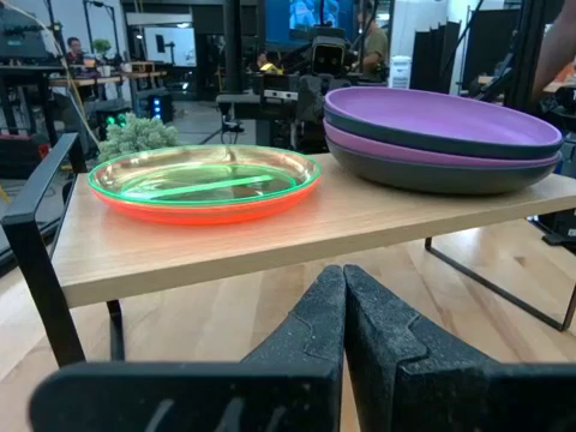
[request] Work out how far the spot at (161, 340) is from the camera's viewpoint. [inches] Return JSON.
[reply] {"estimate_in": 14.2}
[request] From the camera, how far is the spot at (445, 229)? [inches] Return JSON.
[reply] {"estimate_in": 10.1}
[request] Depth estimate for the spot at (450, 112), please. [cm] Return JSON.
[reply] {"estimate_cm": 37.3}
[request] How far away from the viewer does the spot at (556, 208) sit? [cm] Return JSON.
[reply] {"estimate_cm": 28.6}
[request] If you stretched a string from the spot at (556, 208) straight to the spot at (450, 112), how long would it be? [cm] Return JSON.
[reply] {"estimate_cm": 13.7}
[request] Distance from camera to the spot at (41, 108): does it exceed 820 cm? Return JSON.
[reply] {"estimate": false}
